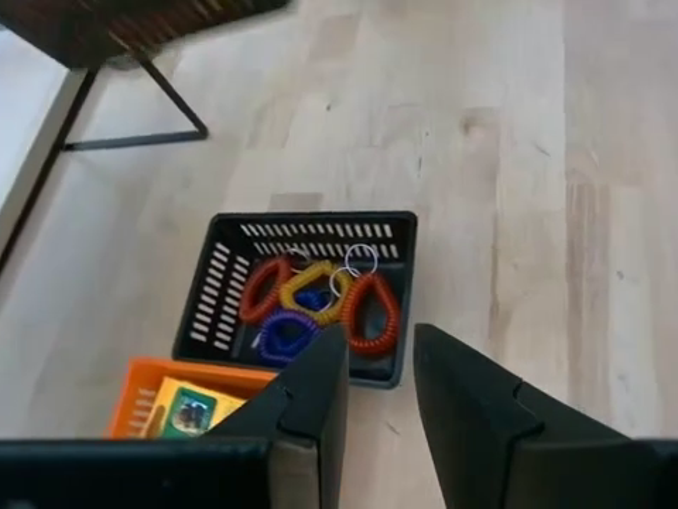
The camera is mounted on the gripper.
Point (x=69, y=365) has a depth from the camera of 0.397 metres.
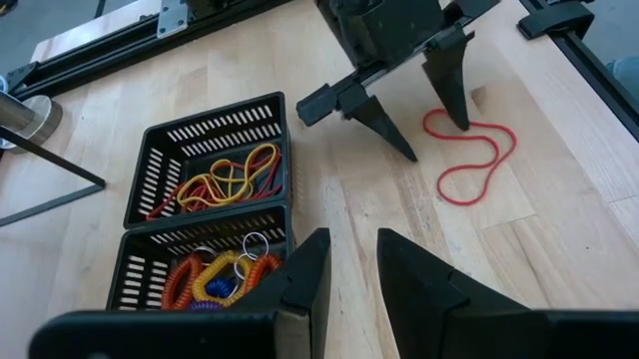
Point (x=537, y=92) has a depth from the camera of 0.290 metres.
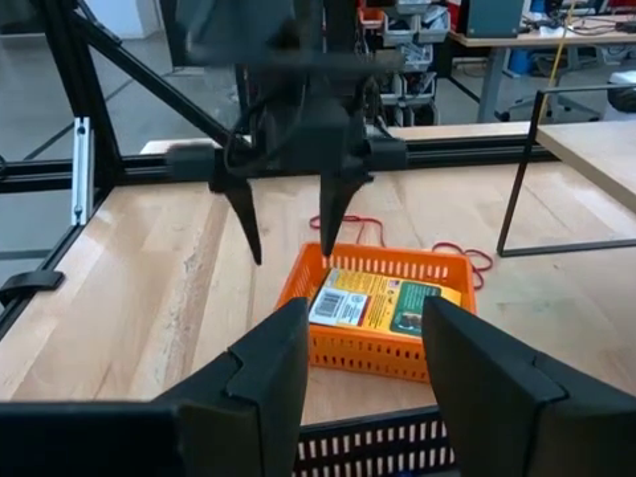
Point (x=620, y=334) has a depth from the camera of 0.379 metres.
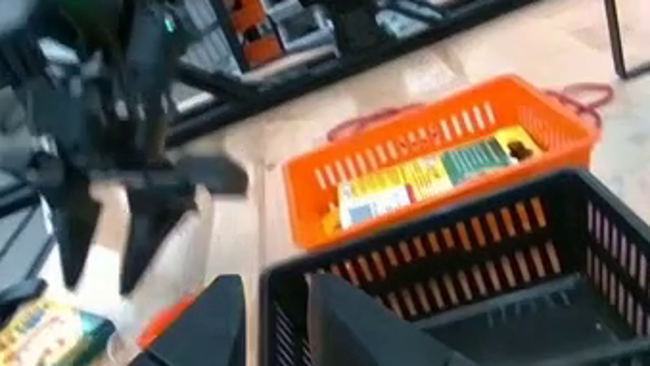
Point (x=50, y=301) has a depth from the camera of 0.470 metres.
